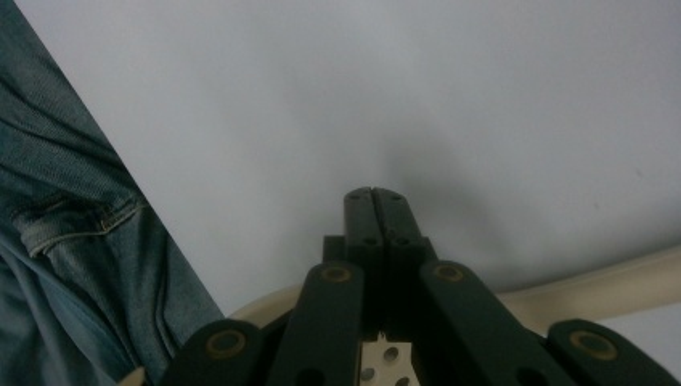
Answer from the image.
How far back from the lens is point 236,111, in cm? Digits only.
14.0
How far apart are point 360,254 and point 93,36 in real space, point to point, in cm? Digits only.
15.1
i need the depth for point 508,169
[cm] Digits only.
12.2
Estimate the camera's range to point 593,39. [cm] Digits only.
10.7
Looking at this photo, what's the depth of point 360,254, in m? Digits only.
0.079
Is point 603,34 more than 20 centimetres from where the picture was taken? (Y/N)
N
